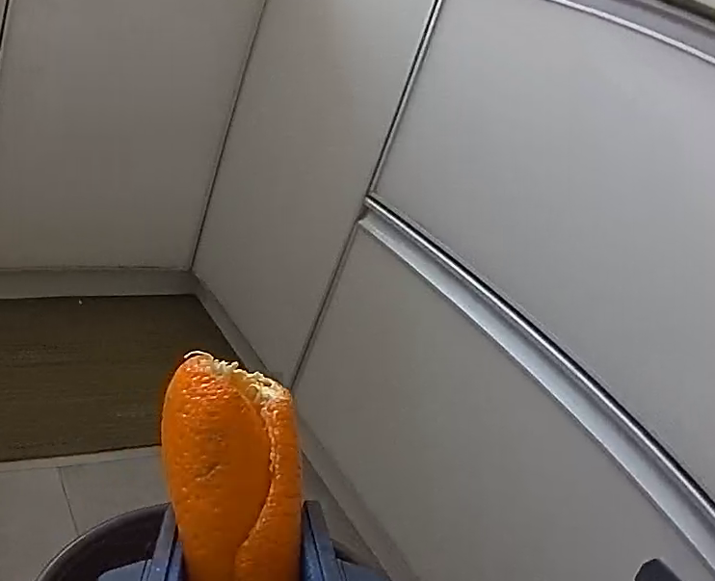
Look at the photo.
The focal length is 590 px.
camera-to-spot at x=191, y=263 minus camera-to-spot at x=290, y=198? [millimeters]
245 mm
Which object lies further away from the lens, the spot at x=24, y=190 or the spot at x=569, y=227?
the spot at x=24, y=190
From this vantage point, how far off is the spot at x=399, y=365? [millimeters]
689 mm
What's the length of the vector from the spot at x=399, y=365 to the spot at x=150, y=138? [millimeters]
570 mm
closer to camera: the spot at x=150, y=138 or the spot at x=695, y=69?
the spot at x=695, y=69
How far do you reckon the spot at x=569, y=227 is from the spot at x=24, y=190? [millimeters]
795 mm
